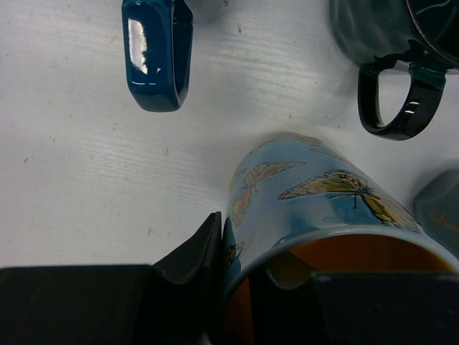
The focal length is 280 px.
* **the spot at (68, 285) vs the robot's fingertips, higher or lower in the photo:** Lower.
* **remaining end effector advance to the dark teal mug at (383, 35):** 0.046m.
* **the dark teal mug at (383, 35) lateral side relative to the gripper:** Right.
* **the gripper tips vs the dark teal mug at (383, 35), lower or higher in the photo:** Lower.
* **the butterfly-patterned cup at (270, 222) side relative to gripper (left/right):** Right.
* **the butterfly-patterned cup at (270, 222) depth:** 0.096m.
